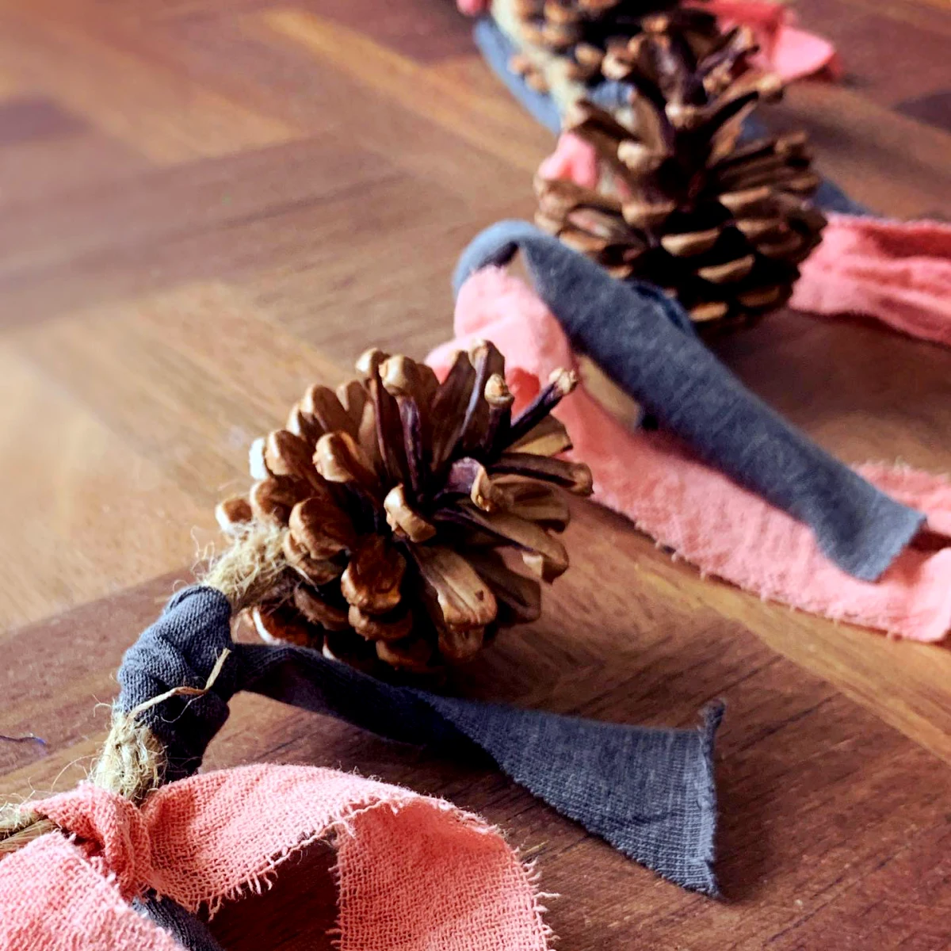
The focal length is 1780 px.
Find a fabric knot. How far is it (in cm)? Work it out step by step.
Location: (182, 666)
Opposite edges: (169, 781), (196, 585)
Size in pixels = sqrt((196 - 169)^2 + (781 - 585)^2) = 198 px
Real size: about 2.5 cm
Distance from the camera = focal length * real size / size in pixels = 1780 * 2.5 / 198 = 22.5 cm
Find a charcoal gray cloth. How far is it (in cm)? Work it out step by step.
Location: (700, 395)
Opposite edges: (488, 228), (895, 555)
Size in pixels = sqrt((895 - 488)^2 + (555 - 228)^2) = 522 px
Real size: about 8.6 cm
Distance from the camera = focal length * real size / size in pixels = 1780 * 8.6 / 522 = 29.3 cm
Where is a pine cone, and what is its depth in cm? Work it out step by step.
Location: (410, 510)
Opposite edges: (253, 619), (574, 385)
Size in pixels = sqrt((574 - 253)^2 + (619 - 385)^2) = 397 px
Real size: about 5.5 cm
Distance from the camera = focal length * real size / size in pixels = 1780 * 5.5 / 397 = 24.7 cm
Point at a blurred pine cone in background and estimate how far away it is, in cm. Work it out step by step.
Location: (689, 180)
Opposite edges: (632, 40), (746, 322)
Size in pixels = sqrt((746 - 632)^2 + (322 - 40)^2) = 304 px
Real size: about 5.5 cm
Distance from the camera = focal length * real size / size in pixels = 1780 * 5.5 / 304 = 32.2 cm
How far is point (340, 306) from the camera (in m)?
0.339
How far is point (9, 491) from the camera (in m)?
0.286
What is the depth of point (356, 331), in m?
0.330
